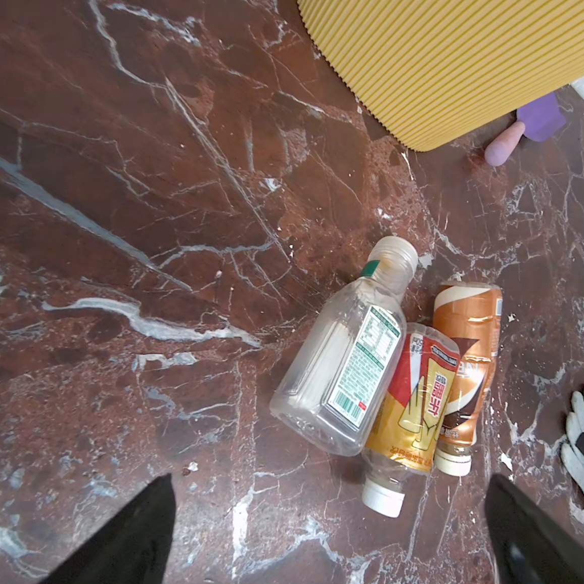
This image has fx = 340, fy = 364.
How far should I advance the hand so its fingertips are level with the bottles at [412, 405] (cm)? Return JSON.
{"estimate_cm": 13.2}
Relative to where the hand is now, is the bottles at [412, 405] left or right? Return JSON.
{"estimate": "right"}
